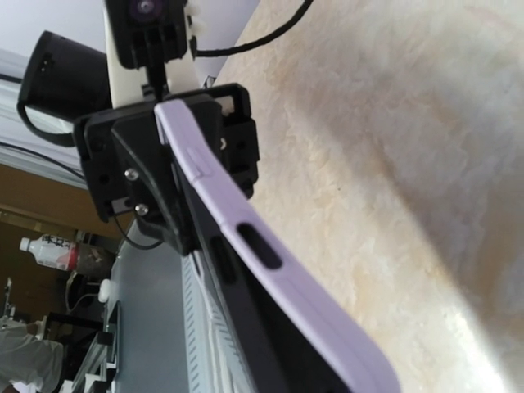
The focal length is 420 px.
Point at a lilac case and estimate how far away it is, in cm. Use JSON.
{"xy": [346, 348], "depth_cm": 8.3}
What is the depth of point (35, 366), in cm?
237.6
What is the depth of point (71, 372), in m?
2.485
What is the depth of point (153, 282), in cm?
63.6
